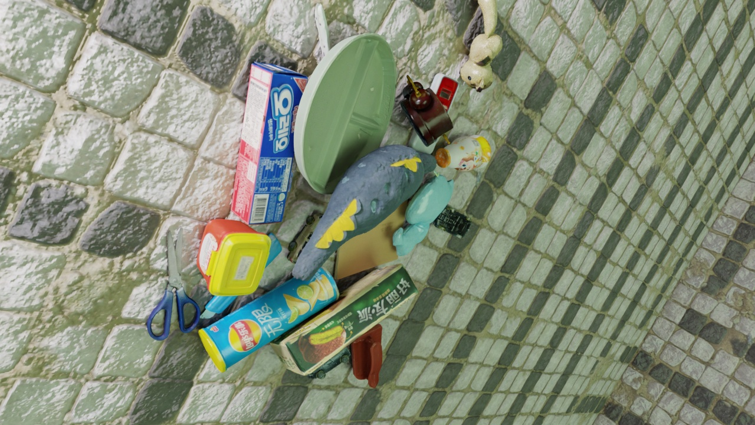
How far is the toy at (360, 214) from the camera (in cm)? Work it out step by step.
Edges: (291, 273), (432, 155)
Real size across the line of sight ≈ 27.4 cm
Size in the image = √((432 - 291)² + (273 - 155)²) = 184 px
Focal length ≈ 540 px
Distance = focal length · real size / size in the image = 540 · 27.4 / 184 = 80.4 cm
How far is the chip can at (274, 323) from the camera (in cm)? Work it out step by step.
Edges: (207, 353), (330, 275)
Real size across the line of sight ≈ 22.5 cm
Size in the image = √((330 - 207)² + (353 - 275)²) = 146 px
Distance = focal length · real size / size in the image = 540 · 22.5 / 146 = 83.2 cm
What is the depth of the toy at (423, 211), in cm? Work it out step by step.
Edges: (452, 179), (399, 256)
Real size across the line of sight ≈ 17.0 cm
Size in the image = √((452 - 399)² + (256 - 179)²) = 93 px
Distance = focal length · real size / size in the image = 540 · 17.0 / 93 = 98.7 cm
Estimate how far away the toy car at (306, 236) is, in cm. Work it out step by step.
Edges: (317, 210), (288, 259)
Real size across the line of sight ≈ 9.0 cm
Size in the image = √((317 - 288)² + (259 - 210)²) = 57 px
Distance = focal length · real size / size in the image = 540 · 9.0 / 57 = 85.3 cm
